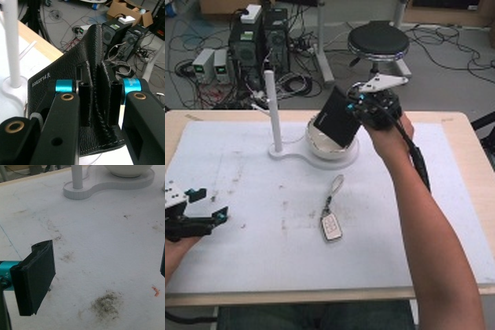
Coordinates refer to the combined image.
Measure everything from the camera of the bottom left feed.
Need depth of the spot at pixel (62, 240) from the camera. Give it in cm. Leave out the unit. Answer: 21.1
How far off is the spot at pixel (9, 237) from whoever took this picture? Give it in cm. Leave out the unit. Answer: 22.0
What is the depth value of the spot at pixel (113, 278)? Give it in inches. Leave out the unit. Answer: 6.5
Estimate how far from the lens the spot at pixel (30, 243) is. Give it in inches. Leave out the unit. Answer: 8.3
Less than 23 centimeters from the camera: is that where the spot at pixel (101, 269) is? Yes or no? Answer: Yes.
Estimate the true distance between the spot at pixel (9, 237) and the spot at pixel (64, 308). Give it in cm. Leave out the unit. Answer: 13.5
